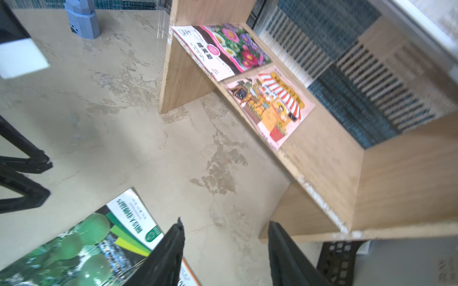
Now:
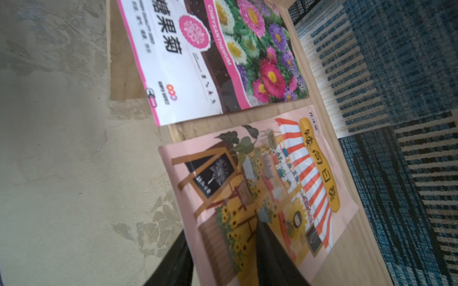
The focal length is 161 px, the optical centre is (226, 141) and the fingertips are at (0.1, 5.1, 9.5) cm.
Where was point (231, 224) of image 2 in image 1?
[253, 107]
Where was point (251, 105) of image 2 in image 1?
[244, 70]
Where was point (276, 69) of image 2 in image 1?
[250, 54]
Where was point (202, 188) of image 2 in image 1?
[238, 97]
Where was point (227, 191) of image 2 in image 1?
[247, 98]
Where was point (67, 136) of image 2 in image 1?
[147, 138]
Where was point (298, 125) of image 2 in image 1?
[270, 75]
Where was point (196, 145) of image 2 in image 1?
[230, 85]
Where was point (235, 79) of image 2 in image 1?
[234, 62]
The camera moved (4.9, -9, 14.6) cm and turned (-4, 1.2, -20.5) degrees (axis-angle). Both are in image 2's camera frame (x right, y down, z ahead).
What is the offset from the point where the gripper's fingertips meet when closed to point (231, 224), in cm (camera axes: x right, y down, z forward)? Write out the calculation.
In image 1: (253, 107)
Lens distortion: small
With the camera's turn undone = (253, 107) rotated by (4, -1.2, 20.5) degrees = (262, 107)
Shift in y = 107 − 224 = -117 px
Pixels from centre = 107 − 141 = -34 px
Depth = (focal length × move down − pixels from centre × move ahead) / shift = (161 × (-9) − (-34) × 14.6) / (-117) = (-1449 − (-496.4)) / (-117) = -952.6 / (-117) = 8.1 cm
Right of the camera ≈ 0.3 cm
Down from the camera ≈ 3.9 cm
Offset = (right, down, depth) − fingertips = (0.3, 3.9, 8.1) − (0.1, 5.1, 9.5) = (0.2, -1.2, -1.4) cm
Between the fingers? maybe
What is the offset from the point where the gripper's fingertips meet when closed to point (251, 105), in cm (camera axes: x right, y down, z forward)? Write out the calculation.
In image 1: (244, 70)
Lens distortion: small, but non-square pixels can throw off triangulation
Estimated depth ≈ 12.3 cm
Right of the camera ≈ 1.9 cm
Down from the camera ≈ -2.6 cm
Offset = (right, down, depth) − fingertips = (1.9, -2.6, 12.3) − (0.1, 5.1, 9.5) = (1.8, -7.7, 2.8) cm
Between the fingers? no
